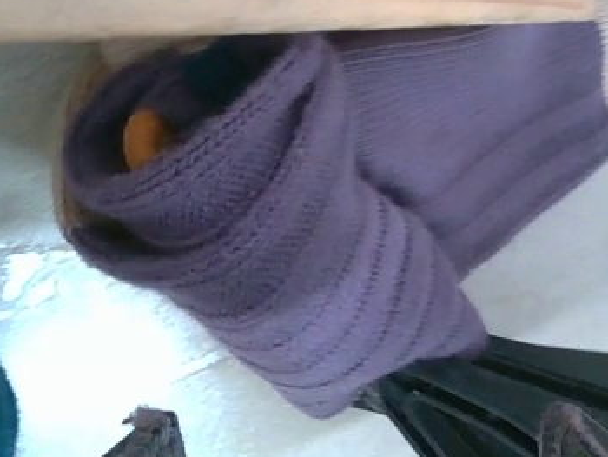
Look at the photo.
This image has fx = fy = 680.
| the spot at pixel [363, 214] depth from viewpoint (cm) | 13 |
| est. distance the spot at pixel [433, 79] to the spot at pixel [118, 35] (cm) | 9 |
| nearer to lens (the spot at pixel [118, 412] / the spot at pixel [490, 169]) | spot at pixel [118, 412] |
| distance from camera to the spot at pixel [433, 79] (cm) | 15 |
